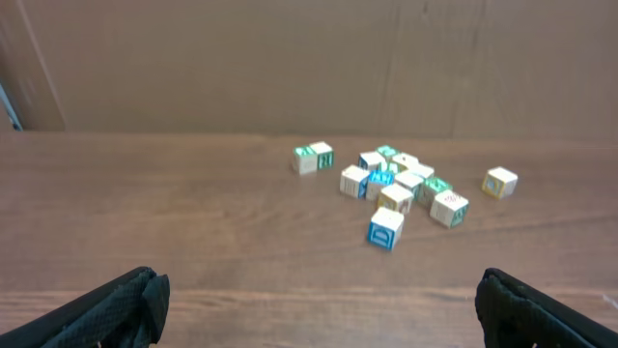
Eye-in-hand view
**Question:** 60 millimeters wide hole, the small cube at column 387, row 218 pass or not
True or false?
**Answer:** True

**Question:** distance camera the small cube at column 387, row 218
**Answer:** 349 millimeters

